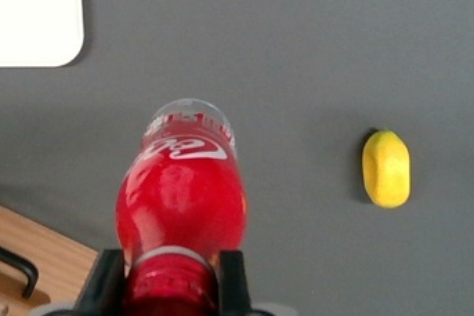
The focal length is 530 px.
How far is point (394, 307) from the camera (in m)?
0.65
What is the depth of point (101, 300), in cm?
12.4
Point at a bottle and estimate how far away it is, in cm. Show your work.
Pixel: (180, 196)
Edges: (119, 238), (242, 238)
Span in the image = 242 − 119 = 123 px
Actual span ≈ 4.3 cm
Depth = focal length × actual span ÷ span in the image = 530 × 4.3 ÷ 123 = 18.5 cm
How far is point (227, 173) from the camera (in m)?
0.20
